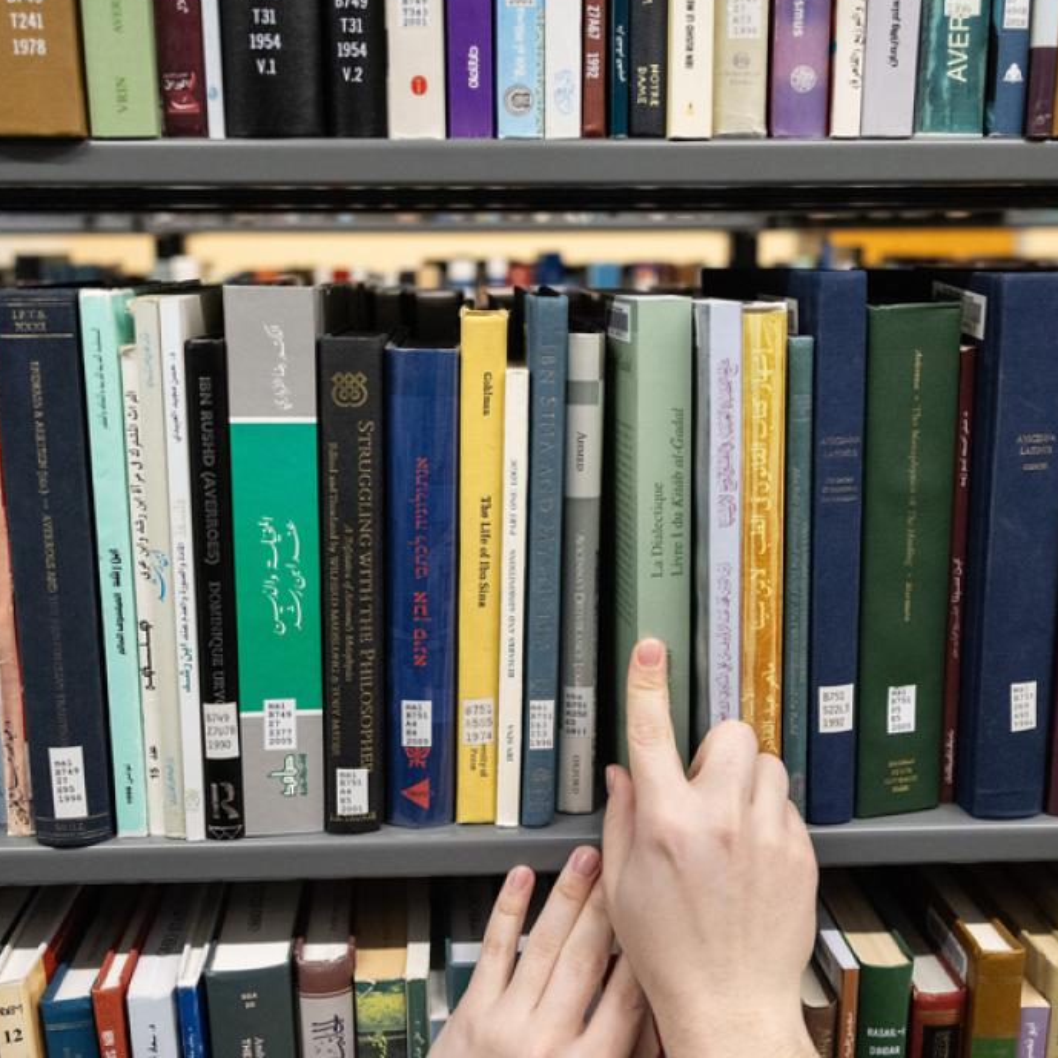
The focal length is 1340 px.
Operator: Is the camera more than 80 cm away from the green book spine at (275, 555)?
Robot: no
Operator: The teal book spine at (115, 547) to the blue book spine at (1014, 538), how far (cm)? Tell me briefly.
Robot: 40.6 cm or so.
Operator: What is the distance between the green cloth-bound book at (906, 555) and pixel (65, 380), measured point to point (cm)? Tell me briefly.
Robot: Roughly 38.4 cm in a straight line.
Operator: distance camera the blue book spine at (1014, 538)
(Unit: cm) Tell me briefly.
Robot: 61.2 cm.
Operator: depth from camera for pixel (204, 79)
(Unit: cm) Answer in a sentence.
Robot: It's roughly 58.8 cm from the lens.
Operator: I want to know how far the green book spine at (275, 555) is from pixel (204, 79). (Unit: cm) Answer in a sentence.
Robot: It comes to 21.1 cm.
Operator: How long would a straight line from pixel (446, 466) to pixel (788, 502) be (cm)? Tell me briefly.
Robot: Around 15.6 cm.
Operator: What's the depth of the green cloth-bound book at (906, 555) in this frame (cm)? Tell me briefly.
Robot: Approximately 61.8 cm.
